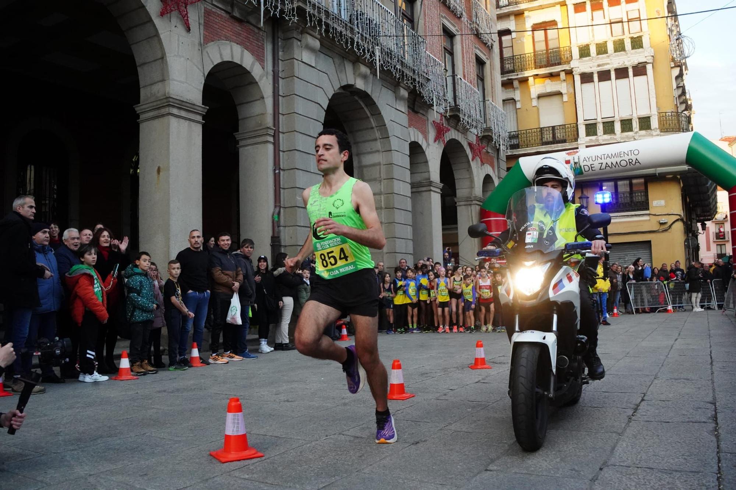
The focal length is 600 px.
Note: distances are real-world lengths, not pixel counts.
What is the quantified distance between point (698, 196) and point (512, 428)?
3341cm

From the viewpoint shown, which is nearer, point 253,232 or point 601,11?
point 253,232

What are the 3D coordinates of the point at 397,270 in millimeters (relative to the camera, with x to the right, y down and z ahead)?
(771, 653, 15352)

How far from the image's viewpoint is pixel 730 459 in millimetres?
3199

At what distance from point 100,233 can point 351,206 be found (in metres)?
5.32

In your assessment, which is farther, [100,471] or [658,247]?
[658,247]

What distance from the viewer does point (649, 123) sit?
28.4 meters

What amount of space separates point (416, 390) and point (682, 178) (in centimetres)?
2761

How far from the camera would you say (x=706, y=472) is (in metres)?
3.03

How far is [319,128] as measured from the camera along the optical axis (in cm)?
1350

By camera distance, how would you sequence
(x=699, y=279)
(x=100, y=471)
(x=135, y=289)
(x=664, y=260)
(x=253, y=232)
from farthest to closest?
(x=664, y=260)
(x=699, y=279)
(x=253, y=232)
(x=135, y=289)
(x=100, y=471)

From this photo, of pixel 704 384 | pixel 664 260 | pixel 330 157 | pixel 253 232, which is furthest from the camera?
pixel 664 260

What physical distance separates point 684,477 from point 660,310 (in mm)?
18676

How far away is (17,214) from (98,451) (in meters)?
3.56

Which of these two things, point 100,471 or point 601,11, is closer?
point 100,471

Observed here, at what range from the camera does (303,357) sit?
8898 mm

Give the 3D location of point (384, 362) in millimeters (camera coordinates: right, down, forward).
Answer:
(226, 1595, 8062)

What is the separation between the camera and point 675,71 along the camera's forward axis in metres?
29.8

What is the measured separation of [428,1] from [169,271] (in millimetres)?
14896

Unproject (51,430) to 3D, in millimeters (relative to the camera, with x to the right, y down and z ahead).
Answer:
(-2355, 1384, 4445)

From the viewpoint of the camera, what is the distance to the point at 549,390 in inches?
143

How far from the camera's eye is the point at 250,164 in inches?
494

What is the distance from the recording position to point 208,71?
36.4 ft
